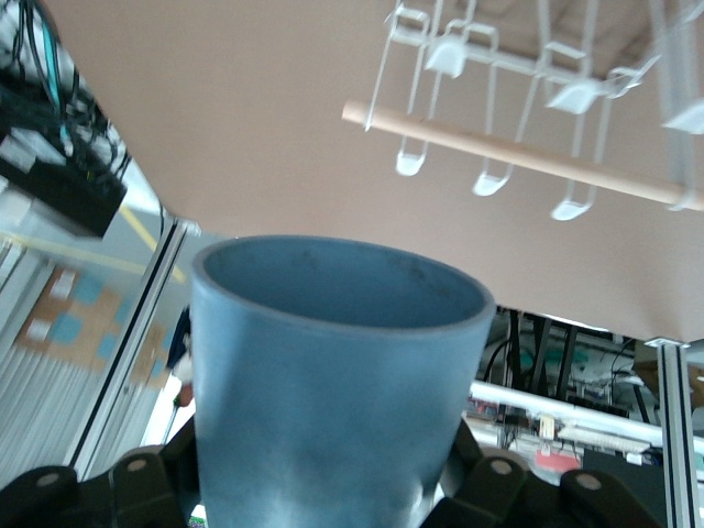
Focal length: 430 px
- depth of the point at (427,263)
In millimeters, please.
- 143 millimeters
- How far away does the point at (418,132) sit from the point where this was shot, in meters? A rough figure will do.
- 0.28 meters
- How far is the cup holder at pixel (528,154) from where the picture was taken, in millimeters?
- 279 millimeters
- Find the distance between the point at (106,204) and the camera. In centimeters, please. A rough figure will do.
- 84 centimeters
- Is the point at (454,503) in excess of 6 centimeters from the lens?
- yes
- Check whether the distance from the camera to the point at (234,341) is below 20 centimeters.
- yes
